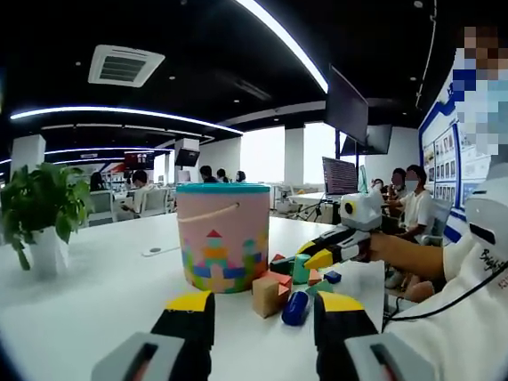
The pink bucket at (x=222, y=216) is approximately 0.172 meters in width.
